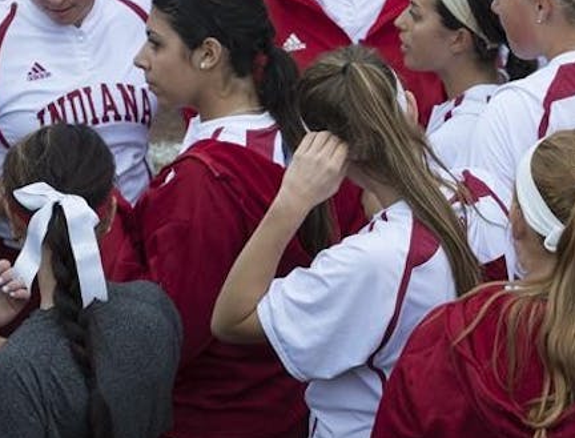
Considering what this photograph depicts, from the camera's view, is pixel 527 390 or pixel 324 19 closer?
pixel 527 390

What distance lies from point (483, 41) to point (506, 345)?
276 cm

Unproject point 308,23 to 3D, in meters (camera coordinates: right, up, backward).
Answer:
(0.05, 0.51, -10.45)

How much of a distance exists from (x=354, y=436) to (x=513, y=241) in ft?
3.39

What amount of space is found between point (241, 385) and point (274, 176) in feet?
1.59

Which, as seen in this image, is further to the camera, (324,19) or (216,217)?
(324,19)

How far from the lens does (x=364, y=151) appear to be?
7.28m

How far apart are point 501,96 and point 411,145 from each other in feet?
3.02

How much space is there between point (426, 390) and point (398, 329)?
895 mm

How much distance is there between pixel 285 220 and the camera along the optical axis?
7.31 metres

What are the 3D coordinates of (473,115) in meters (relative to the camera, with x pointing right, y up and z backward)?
(0.41, 0.23, -8.78)

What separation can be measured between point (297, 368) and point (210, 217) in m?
0.64

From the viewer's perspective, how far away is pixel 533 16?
27.5 feet

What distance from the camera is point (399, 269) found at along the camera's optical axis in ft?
23.3

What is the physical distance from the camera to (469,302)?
6.35 m

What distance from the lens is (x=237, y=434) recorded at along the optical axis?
26.8 ft

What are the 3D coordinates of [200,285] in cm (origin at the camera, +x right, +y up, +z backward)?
(-17, -13, -783)

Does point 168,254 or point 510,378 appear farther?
point 168,254

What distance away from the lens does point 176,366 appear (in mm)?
6939

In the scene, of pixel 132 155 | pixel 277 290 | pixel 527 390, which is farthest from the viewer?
pixel 132 155

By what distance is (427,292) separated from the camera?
7168 millimetres

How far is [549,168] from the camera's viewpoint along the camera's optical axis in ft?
20.6

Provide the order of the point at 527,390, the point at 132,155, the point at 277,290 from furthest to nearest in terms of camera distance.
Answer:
the point at 132,155
the point at 277,290
the point at 527,390
